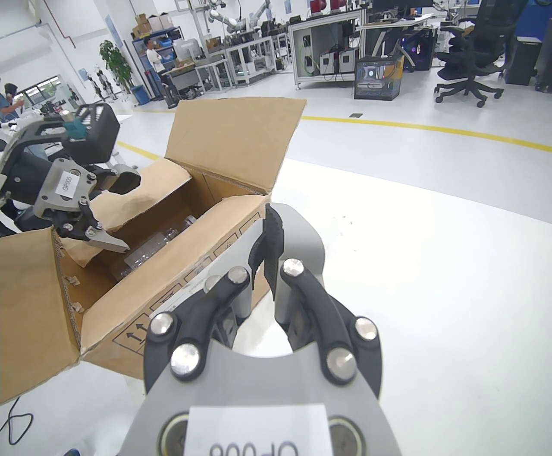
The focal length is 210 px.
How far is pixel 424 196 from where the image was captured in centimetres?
38.3

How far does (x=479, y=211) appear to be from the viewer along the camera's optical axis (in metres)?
0.329

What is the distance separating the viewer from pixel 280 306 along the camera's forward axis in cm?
9.0

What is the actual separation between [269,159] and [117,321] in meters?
0.226

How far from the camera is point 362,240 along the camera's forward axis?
1.148ft

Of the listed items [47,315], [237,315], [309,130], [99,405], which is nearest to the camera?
[237,315]

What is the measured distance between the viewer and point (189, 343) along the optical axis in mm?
57

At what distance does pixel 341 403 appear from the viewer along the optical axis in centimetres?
4.7

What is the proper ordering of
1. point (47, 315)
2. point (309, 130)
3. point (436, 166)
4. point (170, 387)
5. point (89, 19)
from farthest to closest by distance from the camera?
point (89, 19) > point (309, 130) > point (436, 166) > point (47, 315) > point (170, 387)

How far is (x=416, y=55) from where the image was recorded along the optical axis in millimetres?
2401

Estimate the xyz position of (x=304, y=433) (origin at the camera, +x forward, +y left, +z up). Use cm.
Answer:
(4.1, -0.8, -4.7)

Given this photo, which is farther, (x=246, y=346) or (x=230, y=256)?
(x=246, y=346)

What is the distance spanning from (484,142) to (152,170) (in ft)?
6.378

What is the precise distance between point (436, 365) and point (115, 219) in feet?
1.566

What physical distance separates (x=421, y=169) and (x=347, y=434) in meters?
1.560

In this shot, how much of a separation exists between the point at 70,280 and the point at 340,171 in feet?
1.718

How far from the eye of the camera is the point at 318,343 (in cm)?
6.1

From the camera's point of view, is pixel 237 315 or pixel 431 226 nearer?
pixel 237 315

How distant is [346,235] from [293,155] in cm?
147.2

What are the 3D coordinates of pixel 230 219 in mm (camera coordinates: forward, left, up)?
(245, 45, -2)

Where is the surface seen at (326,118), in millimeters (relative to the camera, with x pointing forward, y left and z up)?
(2044, -591, 1009)

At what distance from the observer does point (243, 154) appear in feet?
0.921

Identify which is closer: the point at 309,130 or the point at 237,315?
the point at 237,315
